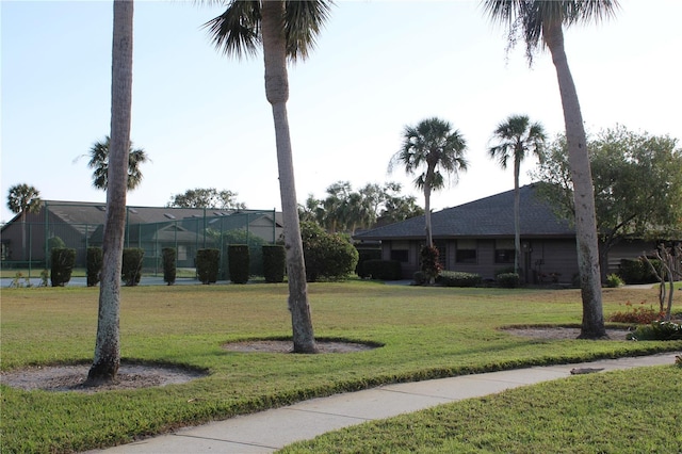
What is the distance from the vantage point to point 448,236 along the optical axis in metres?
40.1

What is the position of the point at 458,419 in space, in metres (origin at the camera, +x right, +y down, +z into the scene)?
(1.05, 1.72, 6.23)

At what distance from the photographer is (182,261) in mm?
38000

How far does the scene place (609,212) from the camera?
103ft

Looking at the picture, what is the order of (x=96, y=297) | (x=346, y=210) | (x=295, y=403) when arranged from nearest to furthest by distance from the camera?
1. (x=295, y=403)
2. (x=96, y=297)
3. (x=346, y=210)

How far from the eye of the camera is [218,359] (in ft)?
32.1

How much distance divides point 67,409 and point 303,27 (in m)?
6.99

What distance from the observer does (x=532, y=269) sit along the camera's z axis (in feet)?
122

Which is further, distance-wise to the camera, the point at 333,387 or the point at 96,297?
the point at 96,297

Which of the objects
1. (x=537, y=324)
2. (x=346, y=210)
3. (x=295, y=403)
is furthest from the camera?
(x=346, y=210)

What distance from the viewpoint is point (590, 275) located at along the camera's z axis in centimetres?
1308

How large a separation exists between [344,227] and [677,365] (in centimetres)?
6070

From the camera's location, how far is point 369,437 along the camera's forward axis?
5676 mm

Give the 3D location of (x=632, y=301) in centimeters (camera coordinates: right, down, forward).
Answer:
(1003, 255, 2400)

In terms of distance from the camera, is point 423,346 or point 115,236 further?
point 423,346

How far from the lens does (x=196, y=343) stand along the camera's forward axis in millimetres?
11648

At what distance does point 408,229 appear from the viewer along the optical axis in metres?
42.8

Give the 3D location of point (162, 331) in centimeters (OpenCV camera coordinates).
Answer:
(-351, 207, 1373)

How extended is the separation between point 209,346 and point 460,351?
3987mm

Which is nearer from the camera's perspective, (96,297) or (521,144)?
(96,297)

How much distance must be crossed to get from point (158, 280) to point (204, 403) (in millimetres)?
30332

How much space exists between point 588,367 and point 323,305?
1253 centimetres

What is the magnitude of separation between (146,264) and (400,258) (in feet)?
50.4
